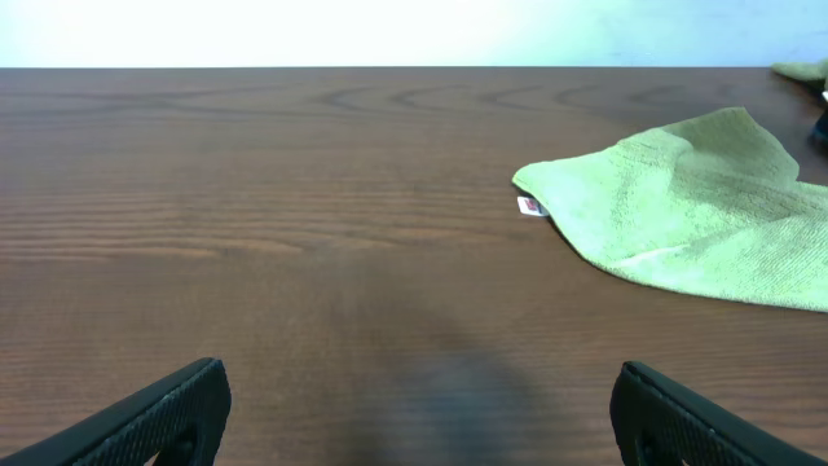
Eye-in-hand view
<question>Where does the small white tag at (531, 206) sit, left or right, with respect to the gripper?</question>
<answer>right</answer>
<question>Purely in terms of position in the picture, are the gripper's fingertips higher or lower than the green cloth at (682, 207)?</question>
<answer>lower</answer>
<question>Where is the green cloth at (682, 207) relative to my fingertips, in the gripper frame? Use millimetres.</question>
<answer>239 to the right / 73 down / 278 forward</answer>
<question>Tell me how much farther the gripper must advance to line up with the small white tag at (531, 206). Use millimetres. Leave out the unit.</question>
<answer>272</answer>
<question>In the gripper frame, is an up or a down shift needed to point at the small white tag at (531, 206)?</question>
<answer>down</answer>
